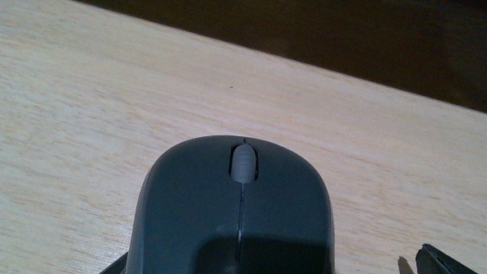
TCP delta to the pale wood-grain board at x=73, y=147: 3 inches to the left, 1 inch up and 1 inch forward.
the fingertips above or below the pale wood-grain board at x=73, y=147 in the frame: Below.
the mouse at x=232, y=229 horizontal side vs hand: Left.
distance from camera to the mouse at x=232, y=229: 3 inches.
